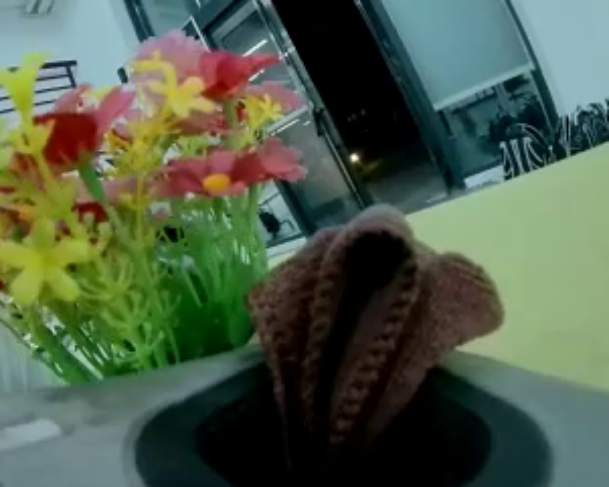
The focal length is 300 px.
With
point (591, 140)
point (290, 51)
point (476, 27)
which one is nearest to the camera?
point (591, 140)

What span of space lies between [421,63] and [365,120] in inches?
27.74

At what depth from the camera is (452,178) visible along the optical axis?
241.4 cm

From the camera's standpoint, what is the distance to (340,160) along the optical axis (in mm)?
2845

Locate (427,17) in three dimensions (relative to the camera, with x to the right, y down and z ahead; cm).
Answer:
(95.5, -179.5, 188.3)

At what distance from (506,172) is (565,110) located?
2.119 ft

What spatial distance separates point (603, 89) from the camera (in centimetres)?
132.3

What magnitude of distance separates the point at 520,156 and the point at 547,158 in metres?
0.18

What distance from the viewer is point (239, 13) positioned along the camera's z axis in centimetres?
257.4

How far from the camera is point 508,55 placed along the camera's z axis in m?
1.76

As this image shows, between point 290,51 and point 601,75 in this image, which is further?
point 290,51

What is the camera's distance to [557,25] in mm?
1278

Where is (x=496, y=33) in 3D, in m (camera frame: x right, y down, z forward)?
(1.469, -1.599, 1.712)

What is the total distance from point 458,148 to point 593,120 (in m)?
1.22

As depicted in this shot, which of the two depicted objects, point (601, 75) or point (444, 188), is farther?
point (444, 188)

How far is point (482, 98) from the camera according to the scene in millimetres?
2071

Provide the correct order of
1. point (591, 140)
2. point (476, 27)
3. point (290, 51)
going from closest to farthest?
point (591, 140), point (476, 27), point (290, 51)

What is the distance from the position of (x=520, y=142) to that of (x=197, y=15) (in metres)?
3.39

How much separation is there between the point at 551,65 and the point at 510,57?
16.01 inches

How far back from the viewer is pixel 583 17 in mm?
1155

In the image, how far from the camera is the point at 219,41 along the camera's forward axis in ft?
9.36

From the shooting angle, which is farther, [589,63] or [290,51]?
[290,51]

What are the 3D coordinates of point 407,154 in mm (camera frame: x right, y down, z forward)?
(911, -778, 2516)
